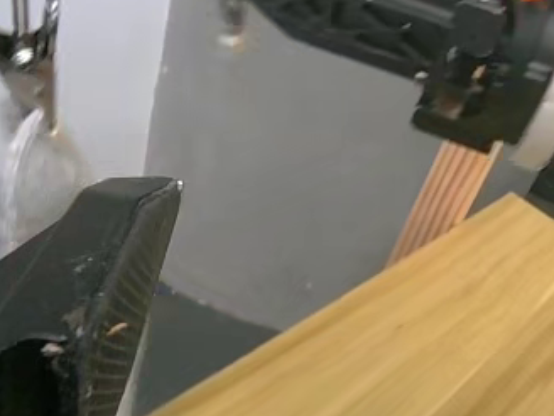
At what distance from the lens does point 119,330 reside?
0.238 ft

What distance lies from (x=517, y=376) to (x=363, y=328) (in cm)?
10.7

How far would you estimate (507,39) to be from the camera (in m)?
0.180

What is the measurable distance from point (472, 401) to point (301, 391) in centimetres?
10.8

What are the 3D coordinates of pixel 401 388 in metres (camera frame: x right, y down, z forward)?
(0.079, 0.114, 0.417)

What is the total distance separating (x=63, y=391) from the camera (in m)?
0.064

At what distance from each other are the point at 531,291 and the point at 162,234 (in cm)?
46.7

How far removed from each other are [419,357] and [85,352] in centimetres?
40.3

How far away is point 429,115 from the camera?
7.87 inches

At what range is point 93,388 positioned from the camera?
2.65 inches

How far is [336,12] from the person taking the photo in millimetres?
191

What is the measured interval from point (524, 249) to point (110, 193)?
0.524 m

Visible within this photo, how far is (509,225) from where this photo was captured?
58.4 cm

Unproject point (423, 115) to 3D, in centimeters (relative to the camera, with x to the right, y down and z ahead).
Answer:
(4.5, -2.8, 20.1)

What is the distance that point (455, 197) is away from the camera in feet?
1.854

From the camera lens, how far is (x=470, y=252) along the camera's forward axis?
54.6 centimetres

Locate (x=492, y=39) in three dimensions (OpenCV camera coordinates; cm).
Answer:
(5.9, -4.6, 17.8)

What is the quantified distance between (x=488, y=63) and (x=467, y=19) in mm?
15
